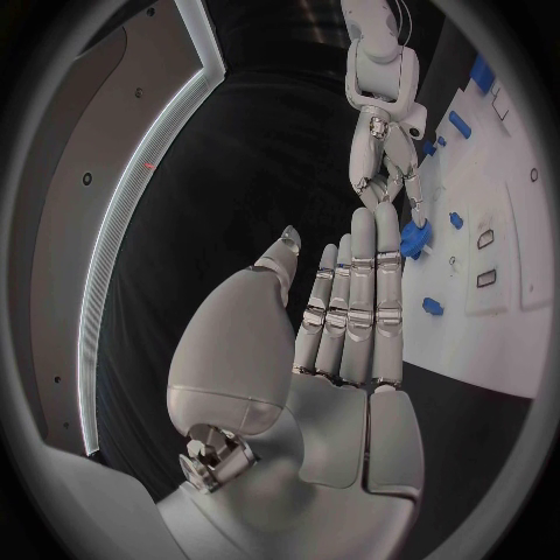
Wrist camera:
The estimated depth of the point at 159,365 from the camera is 63.3 cm.
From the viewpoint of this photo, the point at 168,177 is 82.3 cm away.
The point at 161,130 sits 79.0 cm from the camera.
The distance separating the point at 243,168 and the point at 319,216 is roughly 42.8 cm.
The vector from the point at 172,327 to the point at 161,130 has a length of 117.8 cm.
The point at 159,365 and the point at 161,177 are 98.3 cm apart.
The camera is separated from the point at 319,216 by 61.0 cm.
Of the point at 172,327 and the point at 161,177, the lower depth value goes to the point at 172,327.
